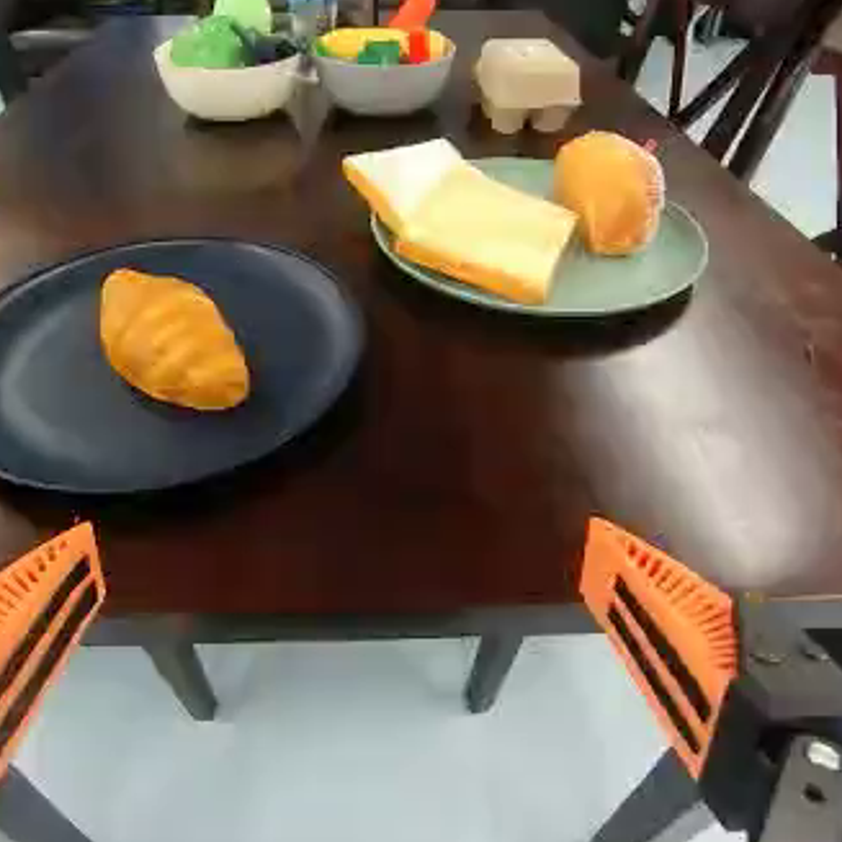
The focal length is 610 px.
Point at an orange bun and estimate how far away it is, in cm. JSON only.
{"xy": [611, 194], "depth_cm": 45.4}
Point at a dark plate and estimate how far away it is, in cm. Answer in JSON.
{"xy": [6, 392], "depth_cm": 35.6}
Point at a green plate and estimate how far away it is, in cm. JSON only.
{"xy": [626, 287], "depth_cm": 44.0}
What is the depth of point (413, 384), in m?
0.370
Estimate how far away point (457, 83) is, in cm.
80.0
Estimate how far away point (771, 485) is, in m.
0.312
